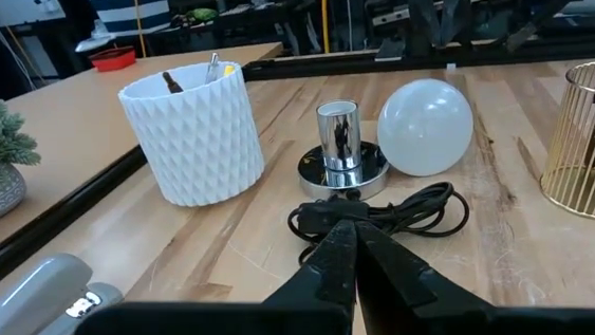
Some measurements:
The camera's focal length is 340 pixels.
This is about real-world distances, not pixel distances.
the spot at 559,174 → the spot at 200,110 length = 31.4 centimetres
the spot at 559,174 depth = 27.3 centimetres
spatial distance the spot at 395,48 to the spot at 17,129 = 61.9 centimetres
